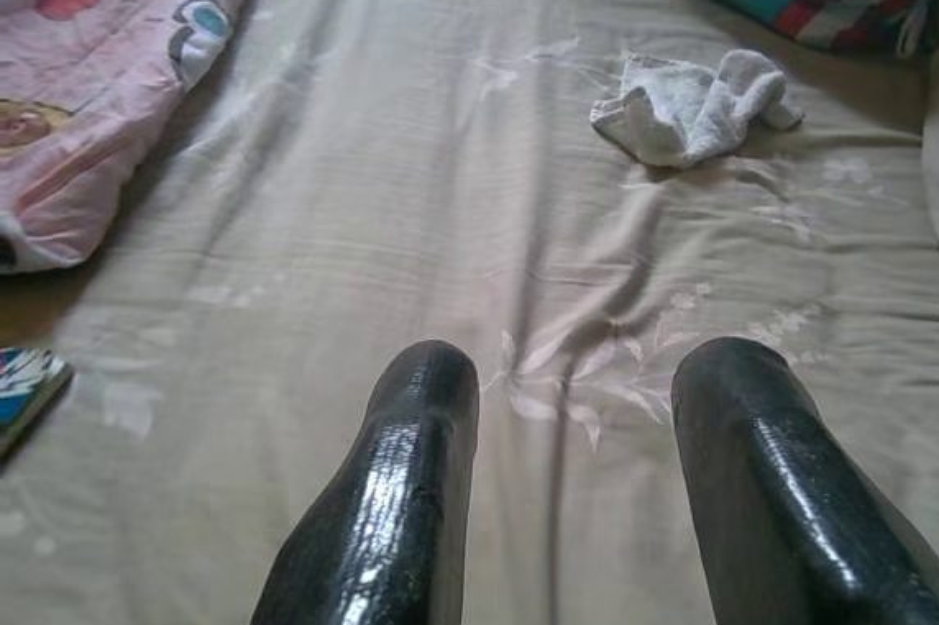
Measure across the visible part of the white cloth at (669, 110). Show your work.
Actual span ≈ 19.9 cm
Edge pixels: (591, 114), (794, 105)
Apparent span = √((794 − 591)² + (114 − 105)²) = 203 px
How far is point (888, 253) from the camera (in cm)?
52.9
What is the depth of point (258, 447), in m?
0.38
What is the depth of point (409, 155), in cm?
56.1
